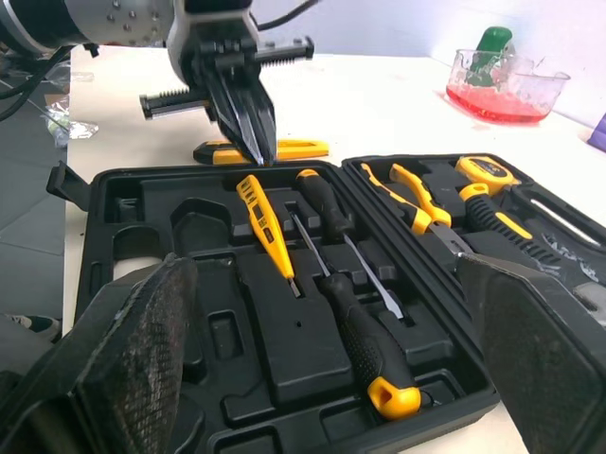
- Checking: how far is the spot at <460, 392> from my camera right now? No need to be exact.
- Approximately 7 inches.
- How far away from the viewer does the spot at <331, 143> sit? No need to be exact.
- About 17 inches from the camera.
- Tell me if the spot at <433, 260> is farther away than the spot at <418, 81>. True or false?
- False.
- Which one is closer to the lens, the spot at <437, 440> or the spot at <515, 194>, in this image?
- The spot at <437, 440> is closer to the camera.
